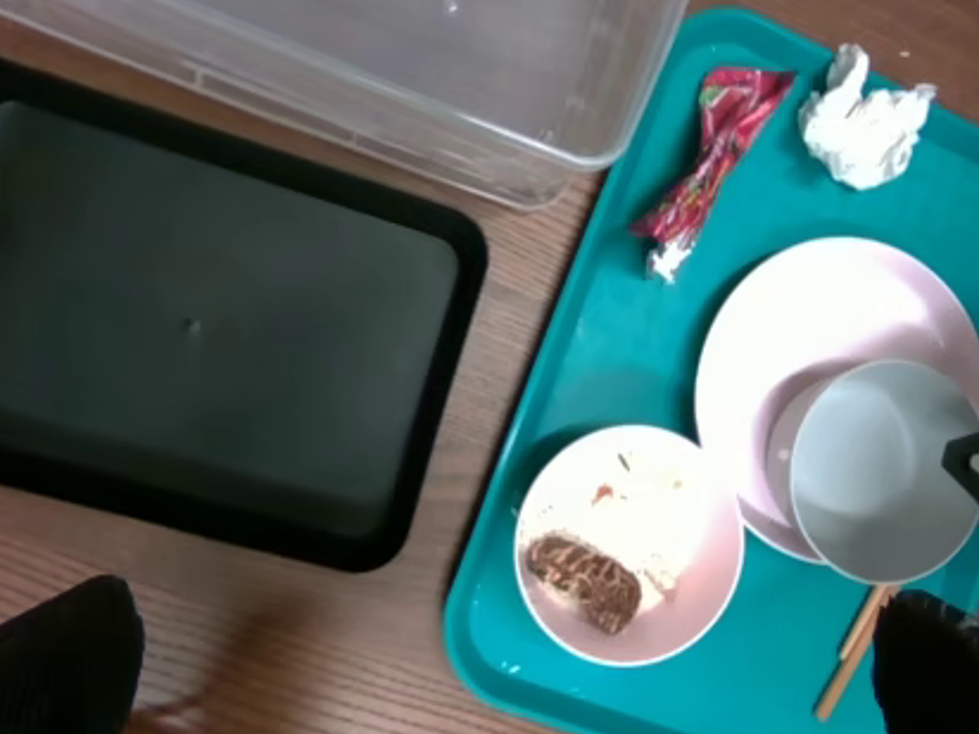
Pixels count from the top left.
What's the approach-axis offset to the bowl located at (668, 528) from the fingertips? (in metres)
0.264 metres
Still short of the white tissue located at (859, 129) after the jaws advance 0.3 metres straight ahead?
Yep
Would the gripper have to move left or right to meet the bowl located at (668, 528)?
Right
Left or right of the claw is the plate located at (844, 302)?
Right
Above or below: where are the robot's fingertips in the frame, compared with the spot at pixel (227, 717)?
Above
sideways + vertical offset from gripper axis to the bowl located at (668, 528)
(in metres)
0.086 metres right; 0.201 metres down
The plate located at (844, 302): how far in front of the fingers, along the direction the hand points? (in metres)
0.349 metres
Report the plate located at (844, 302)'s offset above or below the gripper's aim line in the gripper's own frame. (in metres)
0.103 metres down
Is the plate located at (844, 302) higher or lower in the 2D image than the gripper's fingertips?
Higher
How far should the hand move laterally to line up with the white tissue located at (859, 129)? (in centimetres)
19.5 centimetres right
